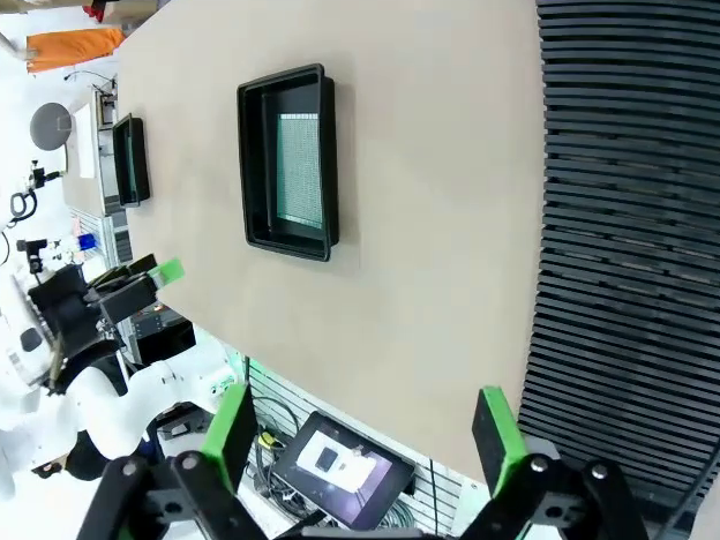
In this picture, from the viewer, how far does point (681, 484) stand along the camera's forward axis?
0.209 meters

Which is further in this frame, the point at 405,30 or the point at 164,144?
the point at 164,144

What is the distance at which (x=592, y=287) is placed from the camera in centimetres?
24.2

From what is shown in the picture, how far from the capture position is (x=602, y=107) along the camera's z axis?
209mm

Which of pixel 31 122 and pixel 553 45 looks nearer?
pixel 553 45

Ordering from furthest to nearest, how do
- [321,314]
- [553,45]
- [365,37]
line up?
[321,314], [365,37], [553,45]

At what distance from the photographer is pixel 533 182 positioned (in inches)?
10.83

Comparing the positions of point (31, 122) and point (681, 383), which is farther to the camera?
point (31, 122)

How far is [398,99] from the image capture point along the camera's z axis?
0.330m

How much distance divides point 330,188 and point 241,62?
228 mm

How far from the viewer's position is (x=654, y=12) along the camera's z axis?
0.163 meters

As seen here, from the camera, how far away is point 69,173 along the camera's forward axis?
1.932m

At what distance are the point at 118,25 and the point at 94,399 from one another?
10.054 feet

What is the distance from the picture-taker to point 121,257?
171.6 cm

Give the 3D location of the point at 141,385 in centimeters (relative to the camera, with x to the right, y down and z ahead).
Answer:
(-49.4, 25.9, 81.5)

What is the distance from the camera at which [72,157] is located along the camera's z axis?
179.6 cm

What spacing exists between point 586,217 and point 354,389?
1.066ft

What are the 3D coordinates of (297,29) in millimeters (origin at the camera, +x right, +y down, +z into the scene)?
(-66, -256, 383)

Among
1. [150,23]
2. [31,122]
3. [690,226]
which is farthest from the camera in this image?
[31,122]

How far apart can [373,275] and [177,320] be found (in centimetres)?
194.9

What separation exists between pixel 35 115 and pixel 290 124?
1.940 m

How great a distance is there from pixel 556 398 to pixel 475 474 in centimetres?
15.2

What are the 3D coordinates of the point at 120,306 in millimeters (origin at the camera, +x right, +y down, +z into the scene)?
(-237, 35, 361)
